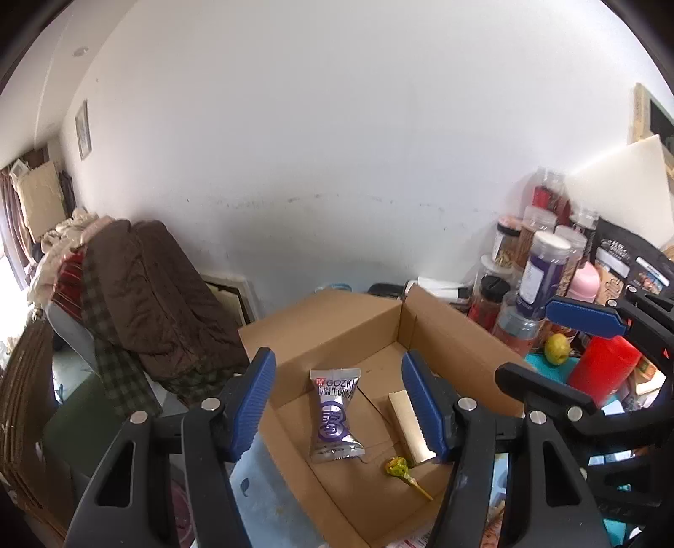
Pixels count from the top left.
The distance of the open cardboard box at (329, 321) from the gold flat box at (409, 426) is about nineteen centimetres.
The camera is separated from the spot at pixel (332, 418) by twenty-eight centimetres.
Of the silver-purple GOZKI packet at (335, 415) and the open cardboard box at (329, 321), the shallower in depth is the silver-purple GOZKI packet.
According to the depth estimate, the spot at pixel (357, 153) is forty-eight centimetres from the camera.
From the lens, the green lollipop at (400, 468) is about twenty-four centimetres away.
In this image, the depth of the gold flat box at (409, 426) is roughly twenty-seven centimetres.
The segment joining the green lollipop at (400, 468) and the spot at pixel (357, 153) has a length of fifty-four centimetres.
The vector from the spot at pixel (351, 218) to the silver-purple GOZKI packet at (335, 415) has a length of forty-two centimetres.
